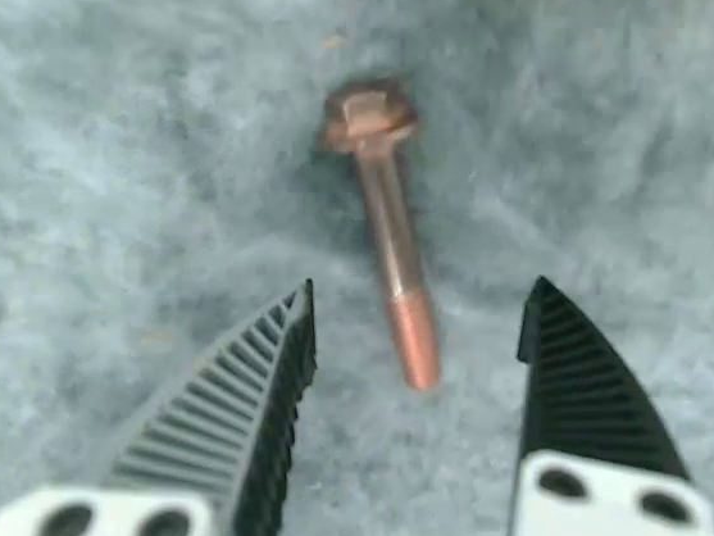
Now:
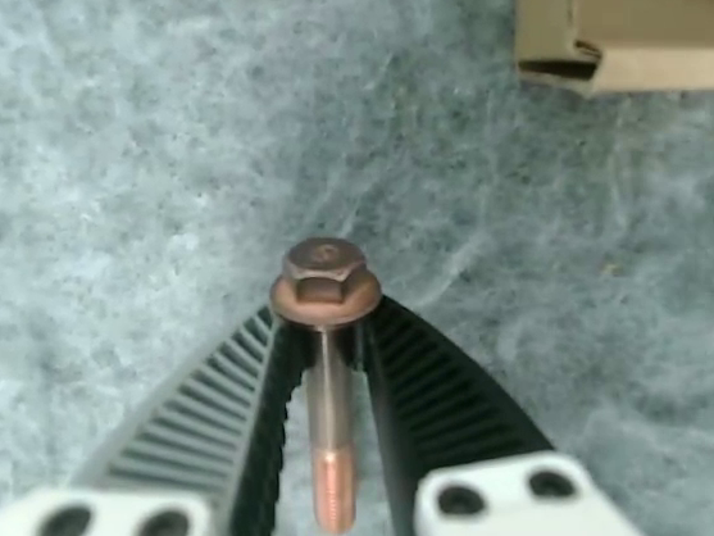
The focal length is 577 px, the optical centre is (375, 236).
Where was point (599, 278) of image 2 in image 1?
[325, 52]
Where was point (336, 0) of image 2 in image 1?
out of view
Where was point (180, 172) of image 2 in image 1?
out of view
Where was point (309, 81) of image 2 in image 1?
out of view
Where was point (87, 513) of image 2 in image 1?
on the gripper
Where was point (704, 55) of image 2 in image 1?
out of view
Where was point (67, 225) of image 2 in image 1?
out of view
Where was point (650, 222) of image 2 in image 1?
[394, 4]
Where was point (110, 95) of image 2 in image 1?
out of view
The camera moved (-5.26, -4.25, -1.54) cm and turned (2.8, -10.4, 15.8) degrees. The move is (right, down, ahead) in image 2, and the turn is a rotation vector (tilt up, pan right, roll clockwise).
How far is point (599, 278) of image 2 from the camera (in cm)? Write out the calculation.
Same point in image 1: (325, 52)
Lens distortion: small
With the camera's turn undone = (325, 52) rotated by (-2.8, 10.4, -15.8) degrees = (385, 89)
Parallax in x = 385 − 599 = -214 px
Pixels from centre = 385 − 375 = 10 px
Depth = (focal length × move right − pixels from centre × move ahead) ÷ parallax = (577 × (-5.26) − 10 × (-1.54)) ÷ (-214) = (-3035.02 − (-15.4)) ÷ (-214) = -3019.62 ÷ (-214) = 14.1 cm
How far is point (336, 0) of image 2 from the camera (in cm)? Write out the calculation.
Same point in image 1: out of view, so can't triangulate
Depth by eye ≈ 13.1 cm
